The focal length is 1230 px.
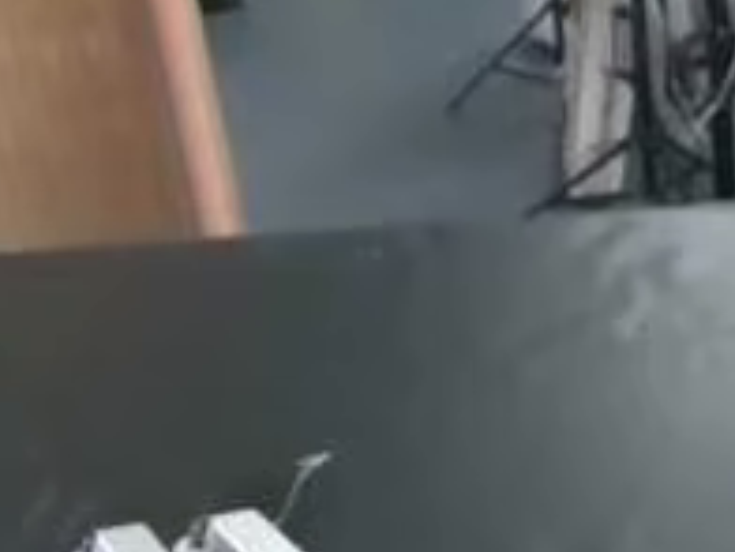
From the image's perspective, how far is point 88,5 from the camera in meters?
1.982

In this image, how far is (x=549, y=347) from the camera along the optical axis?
0.534m

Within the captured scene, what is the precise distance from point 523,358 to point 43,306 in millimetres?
268

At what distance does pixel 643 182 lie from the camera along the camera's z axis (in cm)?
257.4

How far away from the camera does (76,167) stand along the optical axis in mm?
2053

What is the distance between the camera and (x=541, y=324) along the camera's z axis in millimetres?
554

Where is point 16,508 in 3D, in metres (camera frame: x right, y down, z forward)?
(-0.127, 0.084, 0.481)

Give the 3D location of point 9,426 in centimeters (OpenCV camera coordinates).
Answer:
(-14.7, 6.1, 54.2)

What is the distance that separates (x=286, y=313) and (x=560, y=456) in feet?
0.629

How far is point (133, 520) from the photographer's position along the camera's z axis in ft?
1.517

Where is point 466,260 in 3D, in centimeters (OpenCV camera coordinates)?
(5.3, -0.9, 63.0)

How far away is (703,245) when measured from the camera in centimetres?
60.7

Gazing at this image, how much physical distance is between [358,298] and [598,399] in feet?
0.528

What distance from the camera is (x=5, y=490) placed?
49.7cm

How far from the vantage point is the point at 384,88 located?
379.1cm
